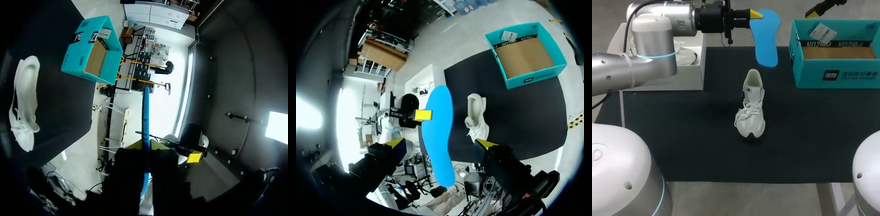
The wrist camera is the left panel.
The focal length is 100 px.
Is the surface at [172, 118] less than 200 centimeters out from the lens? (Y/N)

N

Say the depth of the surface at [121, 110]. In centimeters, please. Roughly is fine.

315 centimeters

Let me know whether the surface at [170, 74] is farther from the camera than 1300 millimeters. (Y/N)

Y

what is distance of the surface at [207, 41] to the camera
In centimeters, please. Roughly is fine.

244 centimeters

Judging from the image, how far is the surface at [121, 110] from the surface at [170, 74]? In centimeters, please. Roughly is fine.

207 centimeters

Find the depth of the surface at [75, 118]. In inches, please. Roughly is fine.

18 inches

